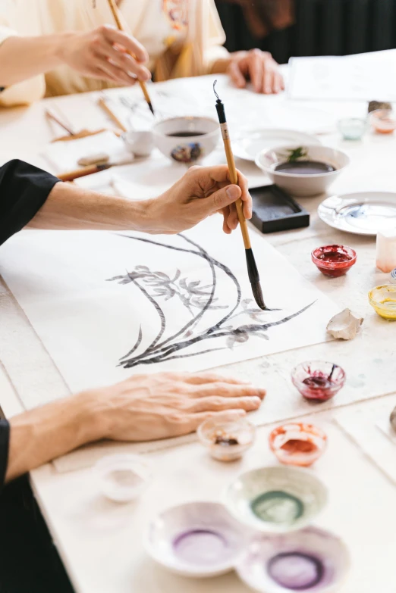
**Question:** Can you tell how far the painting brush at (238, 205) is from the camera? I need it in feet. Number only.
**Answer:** 4.4

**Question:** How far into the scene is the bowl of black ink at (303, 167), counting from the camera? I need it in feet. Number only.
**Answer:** 5.3

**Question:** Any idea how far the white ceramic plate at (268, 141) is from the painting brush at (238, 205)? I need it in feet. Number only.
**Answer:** 1.6

